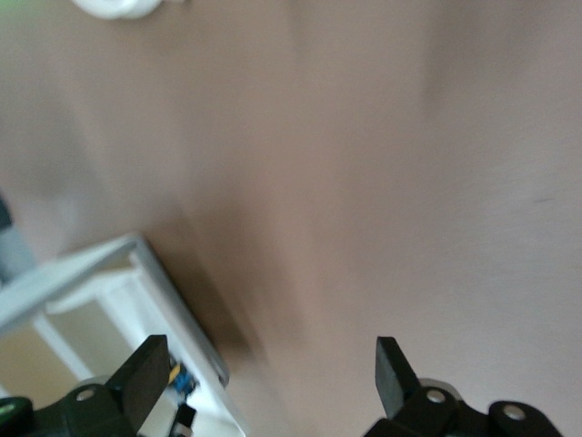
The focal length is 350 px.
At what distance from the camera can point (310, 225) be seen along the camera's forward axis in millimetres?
336

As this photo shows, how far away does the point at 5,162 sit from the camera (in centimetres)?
60.8

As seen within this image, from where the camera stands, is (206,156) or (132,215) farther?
(132,215)

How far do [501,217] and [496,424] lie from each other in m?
0.187

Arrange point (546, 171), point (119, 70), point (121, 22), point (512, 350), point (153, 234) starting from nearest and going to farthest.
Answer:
1. point (546, 171)
2. point (512, 350)
3. point (121, 22)
4. point (119, 70)
5. point (153, 234)

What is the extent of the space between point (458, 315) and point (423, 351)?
0.206ft

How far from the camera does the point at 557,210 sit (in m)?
0.227

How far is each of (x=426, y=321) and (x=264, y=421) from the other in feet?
1.341

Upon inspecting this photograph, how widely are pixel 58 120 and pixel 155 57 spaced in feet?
0.737

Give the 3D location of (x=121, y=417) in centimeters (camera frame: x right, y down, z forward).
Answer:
(-4.3, 4.8, 8.7)

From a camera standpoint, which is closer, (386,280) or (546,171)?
(546,171)

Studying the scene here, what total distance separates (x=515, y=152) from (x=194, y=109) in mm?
272

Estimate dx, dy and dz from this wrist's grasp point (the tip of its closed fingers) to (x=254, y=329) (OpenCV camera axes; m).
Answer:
(-0.043, 0.080, 0.307)

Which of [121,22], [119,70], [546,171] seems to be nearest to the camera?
[546,171]

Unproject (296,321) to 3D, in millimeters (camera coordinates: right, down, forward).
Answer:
(4, 118, 418)

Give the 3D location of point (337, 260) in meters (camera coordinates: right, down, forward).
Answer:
(0.042, 0.037, 0.341)

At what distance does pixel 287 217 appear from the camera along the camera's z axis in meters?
0.346

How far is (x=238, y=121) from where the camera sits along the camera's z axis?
32.0 centimetres

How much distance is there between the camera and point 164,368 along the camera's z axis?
0.147 m

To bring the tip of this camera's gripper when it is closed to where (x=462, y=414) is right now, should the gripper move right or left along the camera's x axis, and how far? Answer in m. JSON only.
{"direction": "right", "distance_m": 0.059}

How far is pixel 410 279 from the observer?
31.0 cm

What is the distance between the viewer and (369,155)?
0.896ft

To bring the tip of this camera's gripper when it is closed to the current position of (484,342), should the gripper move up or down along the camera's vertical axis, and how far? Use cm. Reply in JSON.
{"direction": "down", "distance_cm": 4.2}

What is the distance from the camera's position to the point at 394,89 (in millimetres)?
241

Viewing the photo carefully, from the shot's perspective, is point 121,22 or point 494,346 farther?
point 121,22

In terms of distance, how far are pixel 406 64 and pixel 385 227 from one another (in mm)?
127

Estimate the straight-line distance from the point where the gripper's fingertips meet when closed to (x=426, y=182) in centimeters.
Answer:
17.2
